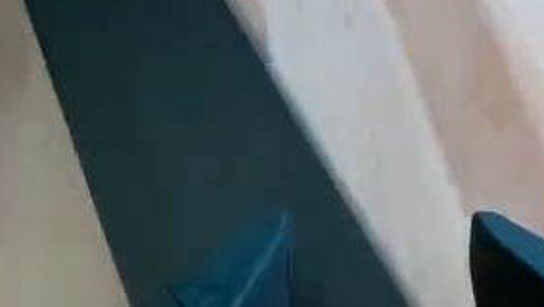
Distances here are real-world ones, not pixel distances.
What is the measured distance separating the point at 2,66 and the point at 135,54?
0.072 metres

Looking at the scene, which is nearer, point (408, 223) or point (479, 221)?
point (479, 221)

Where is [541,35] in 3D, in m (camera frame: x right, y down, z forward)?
(0.092, -0.040, 0.203)

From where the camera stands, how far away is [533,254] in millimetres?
83

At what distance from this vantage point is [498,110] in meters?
0.193

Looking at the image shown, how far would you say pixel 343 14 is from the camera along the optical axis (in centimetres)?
22.2

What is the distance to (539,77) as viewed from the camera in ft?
0.642

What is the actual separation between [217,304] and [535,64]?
0.542 ft

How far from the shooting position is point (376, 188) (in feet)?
0.612

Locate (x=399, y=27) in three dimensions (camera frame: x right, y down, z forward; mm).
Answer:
(45, -44, 215)

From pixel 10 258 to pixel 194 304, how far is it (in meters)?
0.145

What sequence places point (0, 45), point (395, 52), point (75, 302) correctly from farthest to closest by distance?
point (0, 45)
point (395, 52)
point (75, 302)

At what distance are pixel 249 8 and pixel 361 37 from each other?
0.044 metres

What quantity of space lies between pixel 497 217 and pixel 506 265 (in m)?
0.015

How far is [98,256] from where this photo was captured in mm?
192

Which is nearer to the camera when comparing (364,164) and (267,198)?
(267,198)

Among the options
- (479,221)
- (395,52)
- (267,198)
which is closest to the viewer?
(479,221)

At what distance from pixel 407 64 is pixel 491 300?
0.414 feet

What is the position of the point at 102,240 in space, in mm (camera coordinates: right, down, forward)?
(-51, 26, 194)

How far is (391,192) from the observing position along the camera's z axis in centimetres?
18.5

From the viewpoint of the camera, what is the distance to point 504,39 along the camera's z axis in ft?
0.674

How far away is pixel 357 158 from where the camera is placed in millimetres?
193

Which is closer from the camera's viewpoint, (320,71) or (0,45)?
(320,71)
